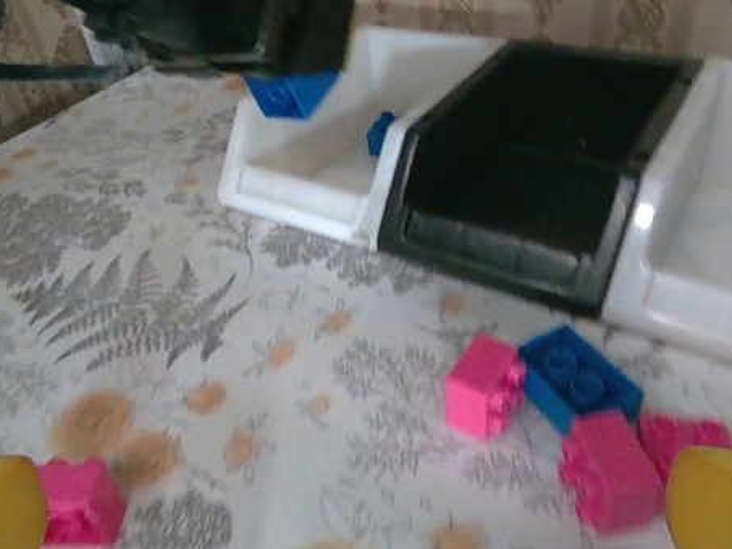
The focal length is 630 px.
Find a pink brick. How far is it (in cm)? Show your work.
Position in the image: (621, 491)
Edges: (580, 419), (634, 527)
Apparent size = √((634 - 580)² + (527 - 419)²) = 121 px
Real size ≈ 4.2 cm
Depth = focal length · real size / apparent size = 630 · 4.2 / 121 = 21.9 cm
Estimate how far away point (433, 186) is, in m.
0.360
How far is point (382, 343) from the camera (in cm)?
32.7
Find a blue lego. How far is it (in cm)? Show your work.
Position in the image: (571, 381)
Edges: (548, 418), (603, 356)
Apparent size = √((603 - 548)² + (418 - 356)²) = 83 px
Real size ≈ 3.6 cm
Depth = focal length · real size / apparent size = 630 · 3.6 / 83 = 27.3 cm
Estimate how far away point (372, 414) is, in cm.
29.1
